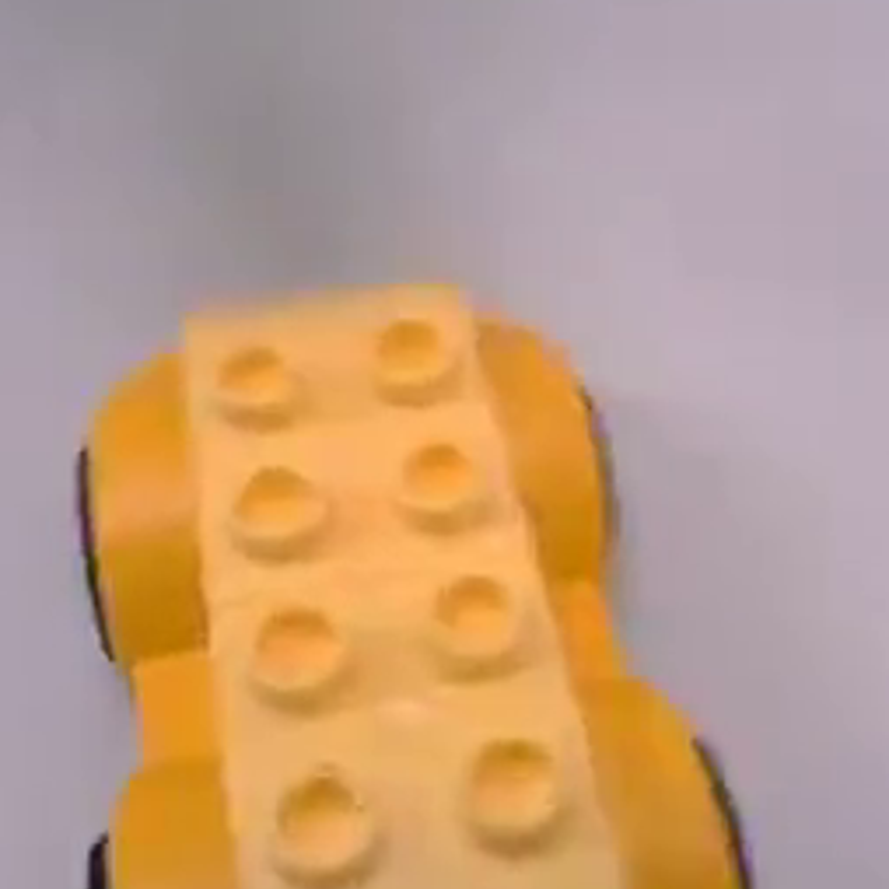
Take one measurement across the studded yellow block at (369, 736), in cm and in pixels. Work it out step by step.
Physical size ≈ 5.3 cm
Endpoints: (145, 747), (680, 722)
Size in the image = √((680 − 145)² + (747 − 722)²) = 536 px
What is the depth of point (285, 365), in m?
0.149
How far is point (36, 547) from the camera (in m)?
0.182
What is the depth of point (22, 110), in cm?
23.6
